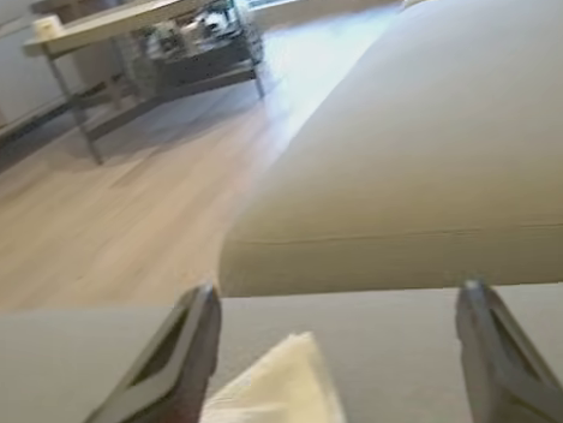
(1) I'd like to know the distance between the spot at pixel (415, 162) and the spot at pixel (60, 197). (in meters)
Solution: 1.72 meters.
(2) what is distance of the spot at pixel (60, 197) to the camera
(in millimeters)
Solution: 2108 millimeters.
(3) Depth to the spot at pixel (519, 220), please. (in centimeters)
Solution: 53 centimeters.
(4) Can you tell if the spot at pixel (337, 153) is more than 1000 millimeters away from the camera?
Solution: No.
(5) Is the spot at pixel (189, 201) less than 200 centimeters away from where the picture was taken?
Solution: Yes.
